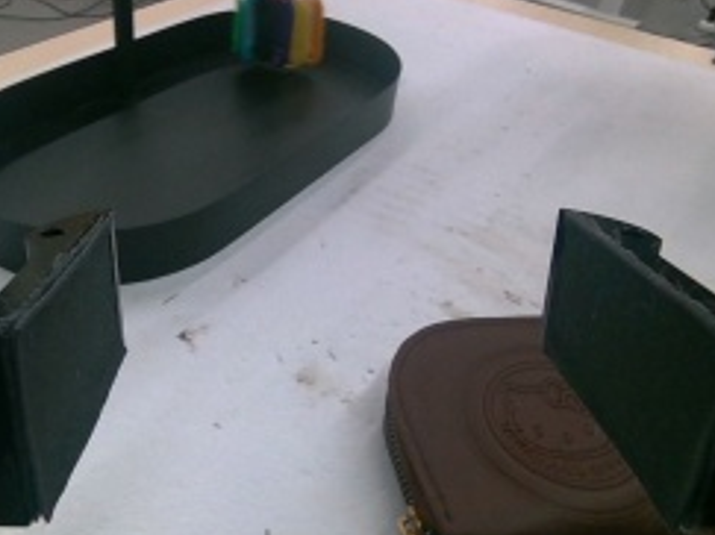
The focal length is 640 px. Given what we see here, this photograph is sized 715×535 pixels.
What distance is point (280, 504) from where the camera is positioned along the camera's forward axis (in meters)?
0.20

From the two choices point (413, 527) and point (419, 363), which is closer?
point (413, 527)

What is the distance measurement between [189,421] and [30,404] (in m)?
0.15

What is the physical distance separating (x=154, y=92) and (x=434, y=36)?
25.4 cm

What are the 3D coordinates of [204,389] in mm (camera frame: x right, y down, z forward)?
(-56, 45, 230)

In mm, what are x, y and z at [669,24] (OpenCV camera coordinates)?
(1233, -973, 2677)

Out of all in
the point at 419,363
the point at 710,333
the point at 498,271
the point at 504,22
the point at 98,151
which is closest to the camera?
the point at 710,333

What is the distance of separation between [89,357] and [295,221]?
0.751 feet

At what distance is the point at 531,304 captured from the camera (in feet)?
0.97

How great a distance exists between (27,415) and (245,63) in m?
0.41

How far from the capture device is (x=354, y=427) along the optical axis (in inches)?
9.01

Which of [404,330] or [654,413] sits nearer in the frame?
[654,413]

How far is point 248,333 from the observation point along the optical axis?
0.834ft

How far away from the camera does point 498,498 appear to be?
0.19 metres

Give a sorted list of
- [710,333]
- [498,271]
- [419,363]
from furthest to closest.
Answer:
1. [498,271]
2. [419,363]
3. [710,333]

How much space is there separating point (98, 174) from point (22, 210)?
0.147 ft

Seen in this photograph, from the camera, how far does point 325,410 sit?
232 millimetres

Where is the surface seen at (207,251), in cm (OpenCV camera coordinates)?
(-6.8, -0.7, 28.1)

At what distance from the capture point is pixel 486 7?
614 millimetres

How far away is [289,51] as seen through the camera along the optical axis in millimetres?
424

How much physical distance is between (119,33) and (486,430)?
0.980ft

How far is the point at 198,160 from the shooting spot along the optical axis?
0.34m
